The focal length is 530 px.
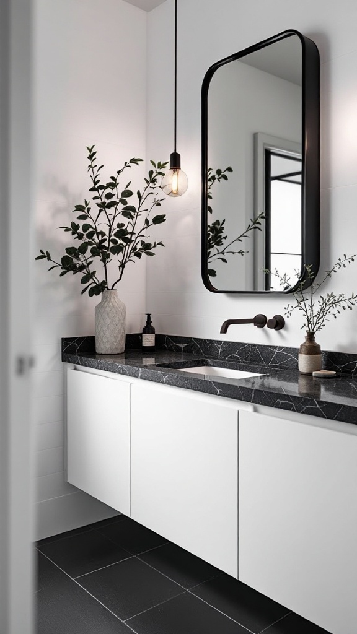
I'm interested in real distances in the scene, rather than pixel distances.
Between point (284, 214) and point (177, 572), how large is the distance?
151 cm

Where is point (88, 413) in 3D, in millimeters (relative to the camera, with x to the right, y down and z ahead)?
(-408, 441, 2402)

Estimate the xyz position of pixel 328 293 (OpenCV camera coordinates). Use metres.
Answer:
(0.57, -0.09, 2.02)

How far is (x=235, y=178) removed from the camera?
232 cm

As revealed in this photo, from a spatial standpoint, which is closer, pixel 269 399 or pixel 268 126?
pixel 269 399

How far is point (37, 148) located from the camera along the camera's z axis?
247cm

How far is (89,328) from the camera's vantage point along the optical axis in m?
2.68

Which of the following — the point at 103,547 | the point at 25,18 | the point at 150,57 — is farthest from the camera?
the point at 150,57

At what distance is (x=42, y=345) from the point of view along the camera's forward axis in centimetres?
251

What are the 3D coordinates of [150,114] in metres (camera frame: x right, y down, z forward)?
(-0.15, -1.10, 2.87)

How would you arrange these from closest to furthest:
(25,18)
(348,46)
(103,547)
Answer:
1. (25,18)
2. (348,46)
3. (103,547)

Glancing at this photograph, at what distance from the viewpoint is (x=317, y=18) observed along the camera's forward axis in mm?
2041

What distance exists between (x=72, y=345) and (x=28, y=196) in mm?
2006

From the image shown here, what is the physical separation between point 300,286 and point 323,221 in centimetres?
27

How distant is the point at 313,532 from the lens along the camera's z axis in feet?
4.84

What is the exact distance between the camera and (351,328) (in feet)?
6.36

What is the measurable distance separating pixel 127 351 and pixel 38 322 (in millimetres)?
478

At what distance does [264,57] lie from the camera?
219 cm

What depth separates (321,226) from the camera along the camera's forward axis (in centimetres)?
205

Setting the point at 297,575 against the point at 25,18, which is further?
the point at 297,575

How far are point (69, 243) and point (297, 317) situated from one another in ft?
3.85

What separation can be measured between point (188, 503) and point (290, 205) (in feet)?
3.92
